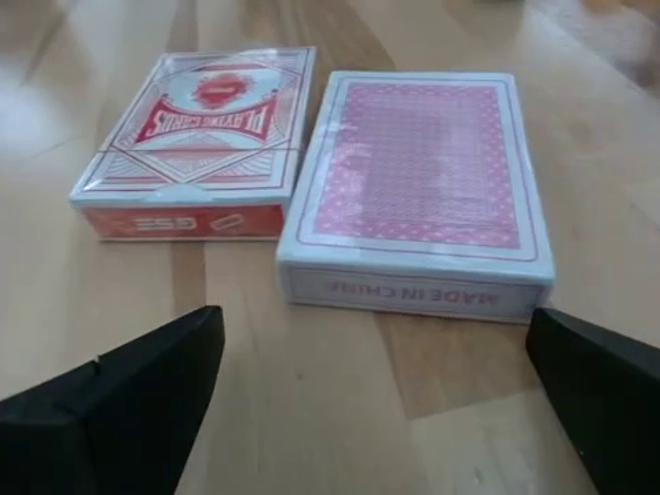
How big is the depth gap between the point at <487, 110> and the pink-backed pack at <414, 193>? Answer in a sentence.
Answer:
The point at <487, 110> is more remote from the camera than the pink-backed pack at <414, 193> by 21 millimetres.
What's the camera's distance to the point at <296, 426>? Answer in a sentence.
Answer:
In this image, the depth of the point at <296, 426> is roughly 103 millimetres.
Check if the point at <633, 120> is closer to camera than the point at <655, 223>. (Y/N)
Answer:
N
Is the point at <147, 112> further back in the scene than the point at <479, 32>? (Y/N)
Answer:
N
How far away does the point at <574, 69> sit from the point where this was shot? Answer in a sentence.
Answer:
The image puts the point at <574, 69> at a depth of 190 millimetres.
